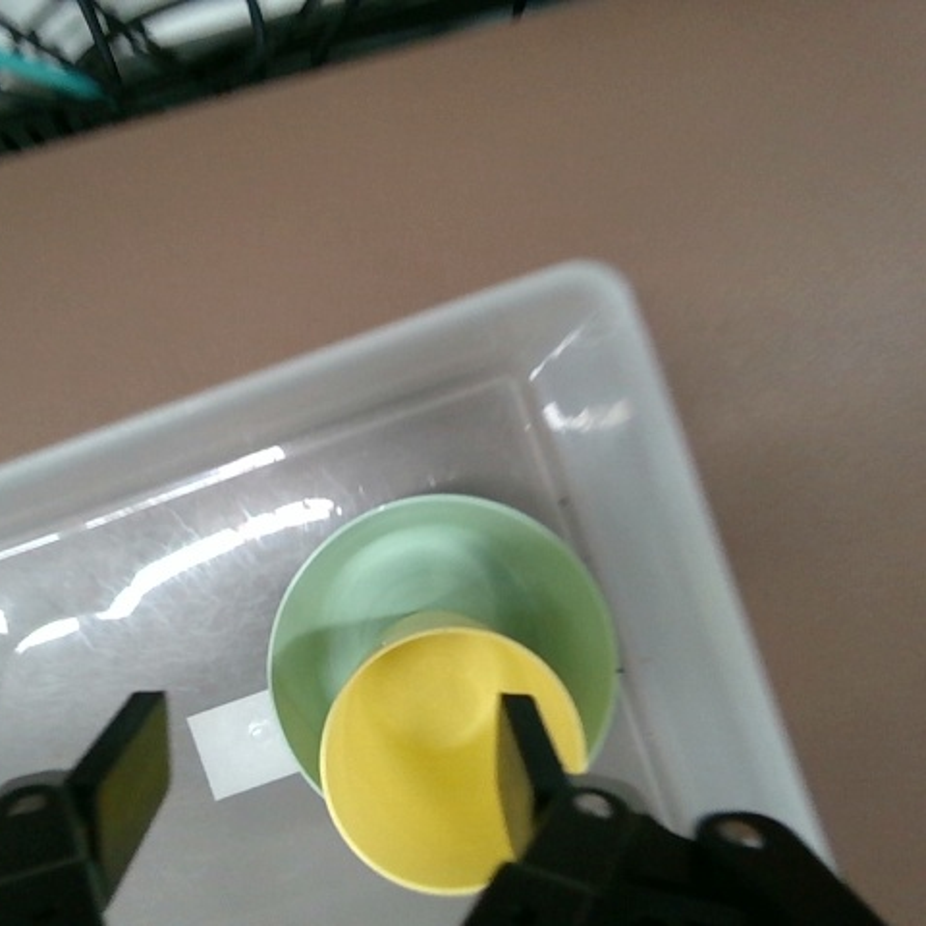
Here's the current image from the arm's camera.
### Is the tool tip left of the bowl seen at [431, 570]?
Yes

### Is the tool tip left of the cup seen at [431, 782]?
Yes

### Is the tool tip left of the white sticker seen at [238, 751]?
No

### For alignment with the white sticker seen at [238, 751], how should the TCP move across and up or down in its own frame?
It's 4.6 cm left and 6.2 cm down in the gripper's frame.

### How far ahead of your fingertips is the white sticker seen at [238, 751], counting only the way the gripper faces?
Close to 12.9 cm.

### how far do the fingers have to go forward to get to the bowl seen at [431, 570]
13.7 cm along the approach axis.

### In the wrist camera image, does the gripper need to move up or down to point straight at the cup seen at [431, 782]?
Down.

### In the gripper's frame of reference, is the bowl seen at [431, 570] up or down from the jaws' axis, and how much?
Looks like 1.1 cm up.

